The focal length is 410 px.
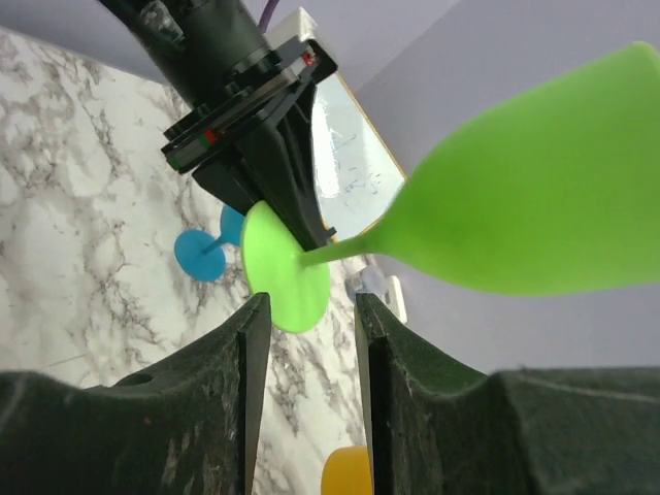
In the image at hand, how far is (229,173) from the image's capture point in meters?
0.20

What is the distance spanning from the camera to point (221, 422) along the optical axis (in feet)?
0.26

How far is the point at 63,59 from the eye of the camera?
1.665 feet

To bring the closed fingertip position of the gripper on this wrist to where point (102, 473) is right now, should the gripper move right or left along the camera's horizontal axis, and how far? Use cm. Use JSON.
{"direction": "left", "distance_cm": 1.8}

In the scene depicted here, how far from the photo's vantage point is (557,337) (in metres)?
0.67

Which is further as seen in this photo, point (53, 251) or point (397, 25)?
point (397, 25)

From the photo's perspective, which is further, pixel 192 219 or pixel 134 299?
pixel 192 219

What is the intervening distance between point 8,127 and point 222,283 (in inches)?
11.22

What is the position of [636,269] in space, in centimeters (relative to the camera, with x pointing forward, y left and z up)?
(12.7, -9.7, -0.6)

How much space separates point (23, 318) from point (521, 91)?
2.522 feet

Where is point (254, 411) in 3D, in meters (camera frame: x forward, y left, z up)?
(0.111, 0.021, -0.044)

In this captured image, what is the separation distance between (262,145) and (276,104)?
0.077 ft

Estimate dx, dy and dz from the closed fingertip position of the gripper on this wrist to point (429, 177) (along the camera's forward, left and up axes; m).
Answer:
(0.008, -0.045, 0.046)

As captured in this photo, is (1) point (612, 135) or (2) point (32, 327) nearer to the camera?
(1) point (612, 135)

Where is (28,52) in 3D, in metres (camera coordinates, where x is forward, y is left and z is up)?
(0.475, 0.359, 0.233)

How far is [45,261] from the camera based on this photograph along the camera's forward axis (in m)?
0.39

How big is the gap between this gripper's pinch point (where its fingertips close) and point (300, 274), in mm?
69

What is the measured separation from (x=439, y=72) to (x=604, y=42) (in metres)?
0.27

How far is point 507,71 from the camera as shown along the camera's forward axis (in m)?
0.71

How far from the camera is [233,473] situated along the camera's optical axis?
0.09m

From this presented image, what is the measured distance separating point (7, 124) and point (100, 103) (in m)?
0.12

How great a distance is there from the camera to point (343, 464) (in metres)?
0.38

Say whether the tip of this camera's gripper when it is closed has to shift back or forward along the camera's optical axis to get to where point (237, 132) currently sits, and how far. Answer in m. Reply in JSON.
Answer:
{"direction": "forward", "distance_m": 0.041}

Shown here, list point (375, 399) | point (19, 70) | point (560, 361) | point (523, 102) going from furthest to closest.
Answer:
point (560, 361) > point (19, 70) > point (523, 102) > point (375, 399)

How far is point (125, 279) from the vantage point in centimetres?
44.2

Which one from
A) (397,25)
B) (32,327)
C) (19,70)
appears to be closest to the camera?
(32,327)

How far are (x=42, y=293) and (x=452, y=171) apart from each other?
0.40m
